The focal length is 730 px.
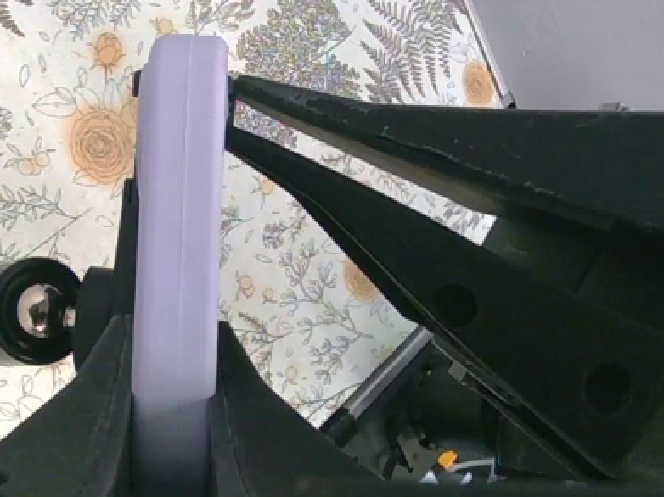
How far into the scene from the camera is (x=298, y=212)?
1.641 ft

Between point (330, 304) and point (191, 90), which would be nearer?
point (191, 90)

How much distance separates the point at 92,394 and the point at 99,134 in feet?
1.075

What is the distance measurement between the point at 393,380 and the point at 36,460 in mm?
485

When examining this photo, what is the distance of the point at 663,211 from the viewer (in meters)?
0.124

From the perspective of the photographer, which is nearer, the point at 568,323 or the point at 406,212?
the point at 568,323

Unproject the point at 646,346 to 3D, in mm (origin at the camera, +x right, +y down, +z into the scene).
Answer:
(45, 14, 118)

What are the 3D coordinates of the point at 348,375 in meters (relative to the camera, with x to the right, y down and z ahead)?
(0.009, 0.089, 0.524)

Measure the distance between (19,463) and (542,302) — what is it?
0.302ft

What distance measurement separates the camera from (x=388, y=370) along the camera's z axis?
0.552 meters

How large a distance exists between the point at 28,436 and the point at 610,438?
84 millimetres

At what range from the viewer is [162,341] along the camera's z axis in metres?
0.100

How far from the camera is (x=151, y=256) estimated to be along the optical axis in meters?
0.102

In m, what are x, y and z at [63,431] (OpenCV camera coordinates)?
(-0.032, 0.022, 0.084)

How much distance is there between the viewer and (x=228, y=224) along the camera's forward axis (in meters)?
0.458

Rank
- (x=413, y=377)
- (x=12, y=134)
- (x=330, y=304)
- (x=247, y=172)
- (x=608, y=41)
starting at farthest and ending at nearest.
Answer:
(x=608, y=41), (x=413, y=377), (x=330, y=304), (x=247, y=172), (x=12, y=134)

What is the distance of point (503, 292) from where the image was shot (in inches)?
5.45

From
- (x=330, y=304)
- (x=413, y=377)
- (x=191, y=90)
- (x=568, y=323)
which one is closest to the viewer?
(x=191, y=90)

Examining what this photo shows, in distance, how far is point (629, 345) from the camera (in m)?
0.120

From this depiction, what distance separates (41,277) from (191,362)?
15.3 centimetres

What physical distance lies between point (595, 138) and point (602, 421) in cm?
4.9

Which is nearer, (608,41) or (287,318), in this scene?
(287,318)

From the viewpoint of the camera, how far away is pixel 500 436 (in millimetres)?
493
